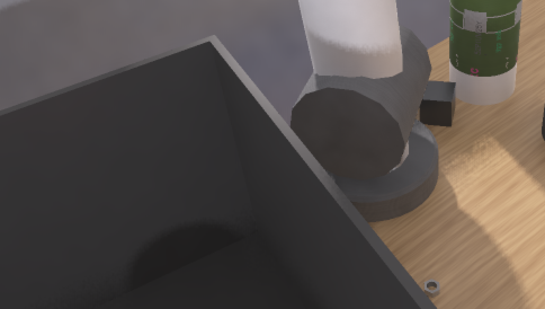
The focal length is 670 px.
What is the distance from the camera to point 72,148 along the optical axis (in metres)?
0.515

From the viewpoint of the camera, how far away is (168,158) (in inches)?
21.96

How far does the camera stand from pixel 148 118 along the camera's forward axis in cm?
52.8

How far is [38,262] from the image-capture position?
564 millimetres

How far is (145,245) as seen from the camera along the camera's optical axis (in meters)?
0.602

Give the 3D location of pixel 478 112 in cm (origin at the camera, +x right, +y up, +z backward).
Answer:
(23.1, 4.7, -73.4)

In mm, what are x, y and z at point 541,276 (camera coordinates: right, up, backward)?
(230, -105, -564)

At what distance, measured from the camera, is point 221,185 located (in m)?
0.599

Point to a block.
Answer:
(438, 104)

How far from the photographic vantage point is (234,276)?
61.7cm

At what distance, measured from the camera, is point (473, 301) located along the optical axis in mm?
558
